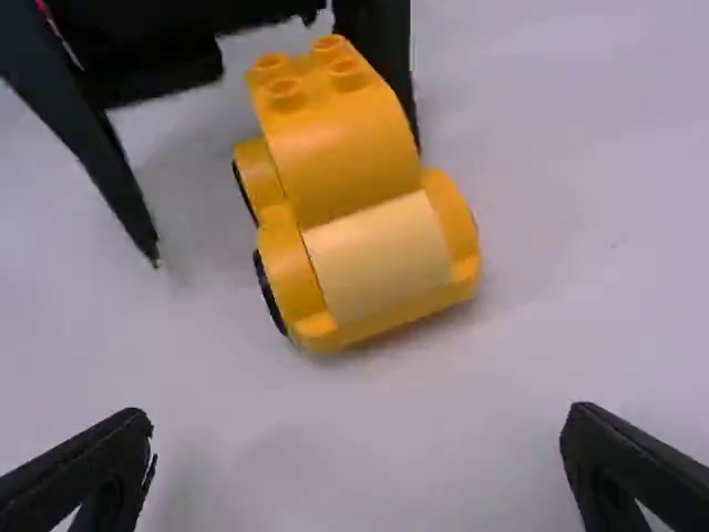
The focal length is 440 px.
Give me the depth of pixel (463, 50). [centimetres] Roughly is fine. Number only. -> 23
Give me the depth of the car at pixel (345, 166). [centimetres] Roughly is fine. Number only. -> 10
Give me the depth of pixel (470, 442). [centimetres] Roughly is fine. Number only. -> 11
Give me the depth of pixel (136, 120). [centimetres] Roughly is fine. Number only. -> 25
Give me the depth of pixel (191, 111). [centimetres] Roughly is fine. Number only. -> 24
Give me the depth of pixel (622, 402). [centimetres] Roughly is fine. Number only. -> 11
